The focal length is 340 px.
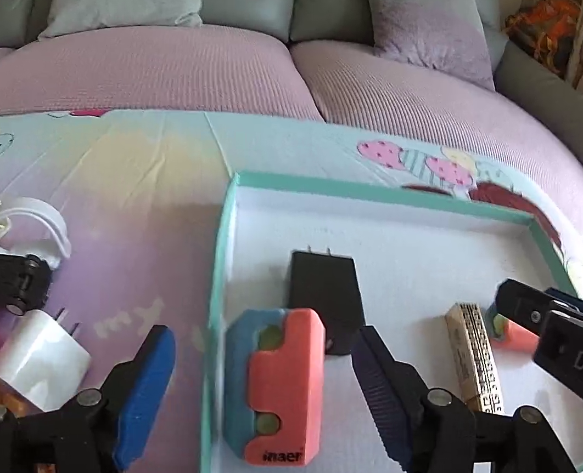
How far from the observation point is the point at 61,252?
0.571ft

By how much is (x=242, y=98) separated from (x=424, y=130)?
27.4 centimetres

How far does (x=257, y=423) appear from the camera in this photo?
124 mm

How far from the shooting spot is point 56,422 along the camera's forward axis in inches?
2.33

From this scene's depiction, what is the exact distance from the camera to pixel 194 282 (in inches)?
7.73

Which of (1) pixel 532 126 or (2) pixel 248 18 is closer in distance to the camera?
(1) pixel 532 126

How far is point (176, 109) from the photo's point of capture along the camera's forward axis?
37.2 centimetres

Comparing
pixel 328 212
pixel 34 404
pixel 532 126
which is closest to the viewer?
pixel 34 404

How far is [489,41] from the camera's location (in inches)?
34.38

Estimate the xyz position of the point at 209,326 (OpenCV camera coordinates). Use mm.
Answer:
(-37, 41, 147)

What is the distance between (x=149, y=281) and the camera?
0.625ft

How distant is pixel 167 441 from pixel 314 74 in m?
0.646

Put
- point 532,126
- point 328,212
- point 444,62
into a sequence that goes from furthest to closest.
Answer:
1. point 444,62
2. point 532,126
3. point 328,212

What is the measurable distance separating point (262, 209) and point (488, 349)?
0.602 feet

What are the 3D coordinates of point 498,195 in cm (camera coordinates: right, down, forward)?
(24.2, -4.9, 33.8)

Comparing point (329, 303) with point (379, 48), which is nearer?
point (329, 303)

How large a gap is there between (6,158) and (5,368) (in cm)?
24.6

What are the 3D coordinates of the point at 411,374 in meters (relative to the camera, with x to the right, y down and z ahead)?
(0.034, 0.038, 0.085)

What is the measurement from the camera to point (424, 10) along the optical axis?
0.680 m

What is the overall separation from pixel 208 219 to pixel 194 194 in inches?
1.13

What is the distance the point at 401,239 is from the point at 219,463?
7.83 inches

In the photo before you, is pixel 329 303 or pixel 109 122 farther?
pixel 109 122

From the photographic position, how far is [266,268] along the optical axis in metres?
0.210
